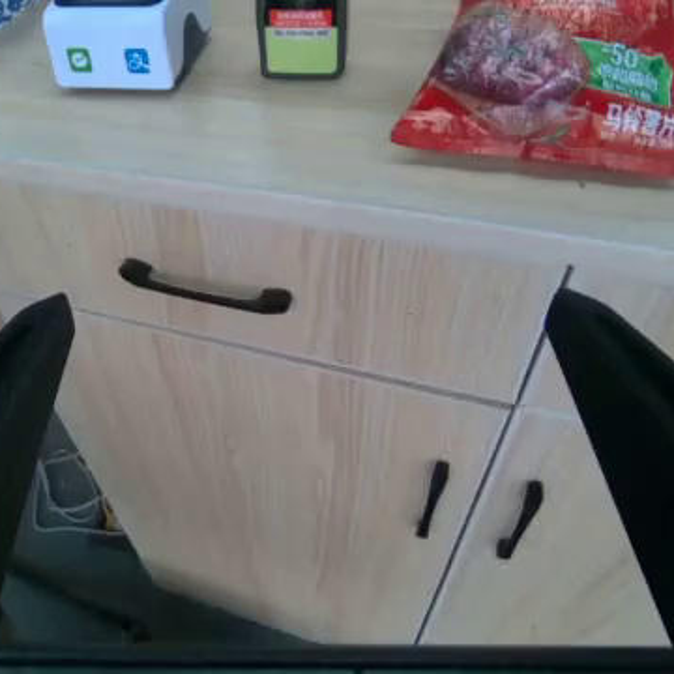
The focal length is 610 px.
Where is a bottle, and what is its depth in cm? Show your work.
Position in the image: (302, 34)
Endpoints: (259, 40), (343, 40)
Span in pixels = 343 - 259 = 84 px
Real span ≈ 5.9 cm
Depth = focal length * real span / span in pixels = 610 * 5.9 / 84 = 42.8 cm
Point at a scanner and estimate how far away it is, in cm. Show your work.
Position in the image: (126, 38)
Endpoints: (47, 45), (205, 45)
Span in pixels = 205 - 47 = 158 px
Real span ≈ 11.8 cm
Depth = focal length * real span / span in pixels = 610 * 11.8 / 158 = 45.6 cm
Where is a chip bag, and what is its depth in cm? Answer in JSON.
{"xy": [553, 79], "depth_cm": 32.8}
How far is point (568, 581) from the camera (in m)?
0.538
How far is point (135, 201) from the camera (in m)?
0.372
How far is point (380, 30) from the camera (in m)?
0.481
